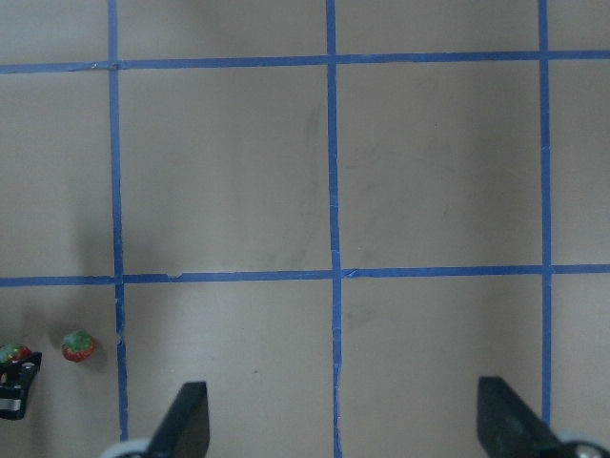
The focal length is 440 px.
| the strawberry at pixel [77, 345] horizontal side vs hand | left |
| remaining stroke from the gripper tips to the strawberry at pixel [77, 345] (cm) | 29.9 |
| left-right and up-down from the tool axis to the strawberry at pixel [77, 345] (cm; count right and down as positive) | (-25.9, 9.7) |
